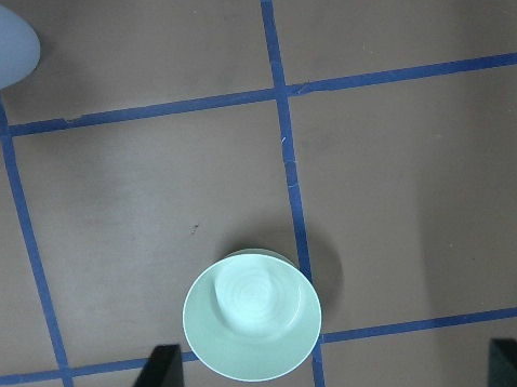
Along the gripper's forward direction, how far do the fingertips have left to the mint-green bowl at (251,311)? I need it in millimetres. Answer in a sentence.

Looking down the gripper's axis, the fingertips are behind the mint-green bowl by 305 mm.

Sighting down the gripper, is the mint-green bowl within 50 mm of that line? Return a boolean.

false

